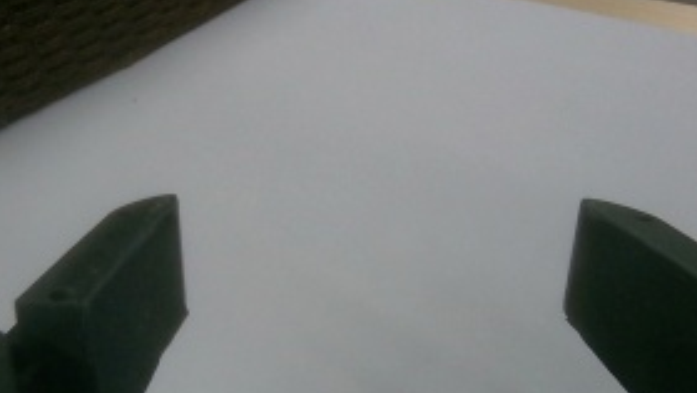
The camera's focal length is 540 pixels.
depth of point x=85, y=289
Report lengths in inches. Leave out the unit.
2.6

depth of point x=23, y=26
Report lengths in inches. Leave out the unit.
13.6

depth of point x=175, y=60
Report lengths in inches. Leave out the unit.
16.2

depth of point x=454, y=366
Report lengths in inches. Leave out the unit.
8.3

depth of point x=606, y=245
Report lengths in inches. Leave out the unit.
3.7

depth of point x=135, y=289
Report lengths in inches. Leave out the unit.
3.0

